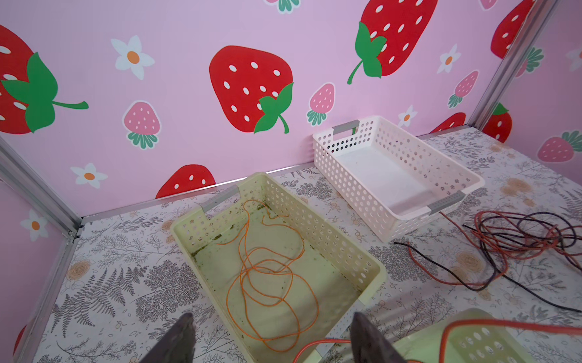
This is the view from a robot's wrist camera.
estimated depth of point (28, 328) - 13.4 inches
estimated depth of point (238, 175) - 23.5 inches
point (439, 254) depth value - 16.6 inches
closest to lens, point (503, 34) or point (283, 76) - point (283, 76)
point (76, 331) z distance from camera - 12.4 inches
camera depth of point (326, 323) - 13.0 inches
